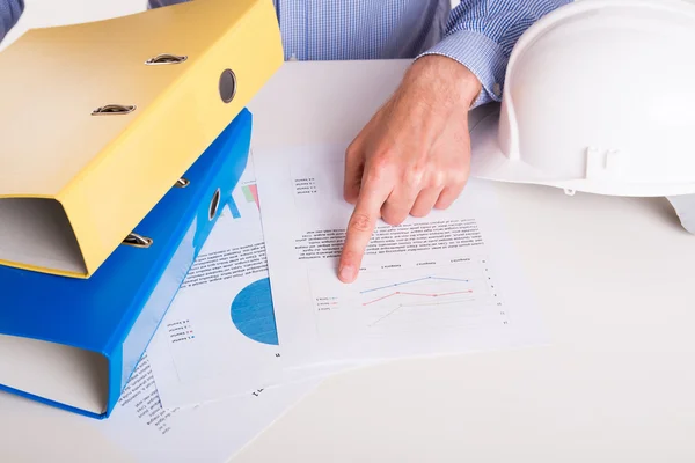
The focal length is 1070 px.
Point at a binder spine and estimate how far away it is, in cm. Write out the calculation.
Position in the image: (187, 248)
Endpoints: (108, 412), (251, 118)
Span in the image = √((251 - 108)² + (412 - 118)²) = 327 px
Physical span ≈ 23.9 cm
Depth = focal length · physical span / span in the image = 1070 · 23.9 / 327 = 78.2 cm
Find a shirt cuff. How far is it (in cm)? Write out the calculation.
Position in the image: (476, 60)
Endpoints: (448, 35), (502, 86)
Span in the image = √((502 - 448)² + (86 - 35)²) = 74 px
Physical span ≈ 6.6 cm
Depth = focal length · physical span / span in the image = 1070 · 6.6 / 74 = 95.4 cm
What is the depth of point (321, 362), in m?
0.746
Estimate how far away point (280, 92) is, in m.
1.014
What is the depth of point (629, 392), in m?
0.733
